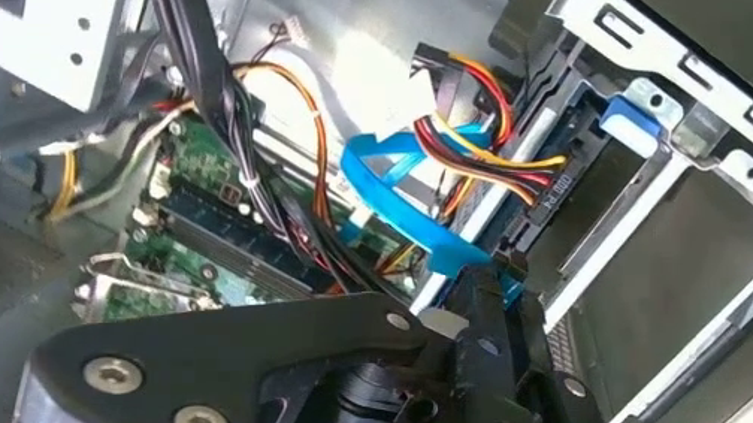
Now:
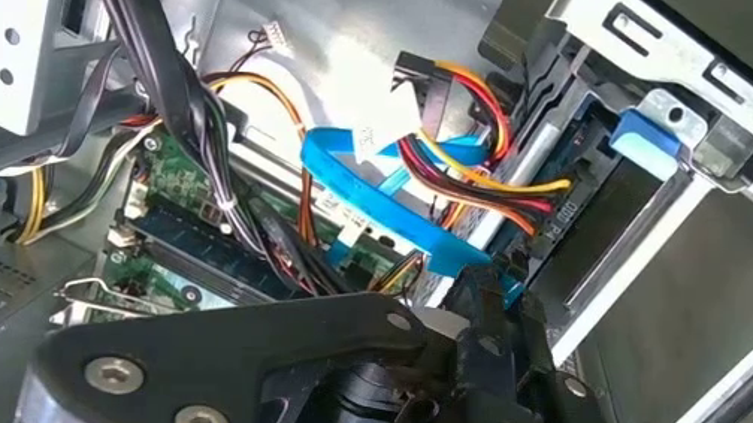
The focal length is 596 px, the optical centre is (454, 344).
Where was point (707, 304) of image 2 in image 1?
[688, 279]
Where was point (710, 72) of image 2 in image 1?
[684, 63]
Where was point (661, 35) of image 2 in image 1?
[642, 31]
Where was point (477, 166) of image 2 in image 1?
[483, 147]
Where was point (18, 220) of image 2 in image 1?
[46, 200]
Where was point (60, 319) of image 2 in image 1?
[85, 292]
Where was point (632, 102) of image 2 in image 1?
[619, 89]
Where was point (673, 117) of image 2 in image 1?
[654, 102]
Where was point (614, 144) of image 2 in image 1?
[604, 125]
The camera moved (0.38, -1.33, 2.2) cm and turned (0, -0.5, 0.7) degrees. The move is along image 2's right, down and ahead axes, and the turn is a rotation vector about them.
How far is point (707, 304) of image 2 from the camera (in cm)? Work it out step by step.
Same point in image 1: (688, 279)
Lens distortion: small
Corrected for the turn = (688, 279) rotated by (0, 0.5, -0.7) degrees = (693, 276)
Disparity in y = 276 − 304 = -28 px
Pixels from centre = 276 − 344 = -68 px
Depth = (focal length × move down − pixels from centre × move ahead) ÷ disparity = (596 × (-1.33) − (-68) × 2.2) ÷ (-28) = (-792.68 − (-149.6)) ÷ (-28) = -643.08 ÷ (-28) = 23.0 cm
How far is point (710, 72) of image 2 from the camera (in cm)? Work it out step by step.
Same point in image 1: (684, 63)
Lens distortion: small
Corrected for the turn = (684, 63) rotated by (0, 0.5, -0.7) degrees = (687, 59)
Disparity in x = 687 − 710 = -23 px
Pixels from centre = 687 − 454 = 233 px
Depth = (focal length × move right − pixels from centre × move ahead) ÷ disparity = (596 × 0.38 − 233 × 2.2) ÷ (-23) = (226.48 − 512.6) ÷ (-23) = -286.12 ÷ (-23) = 12.4 cm
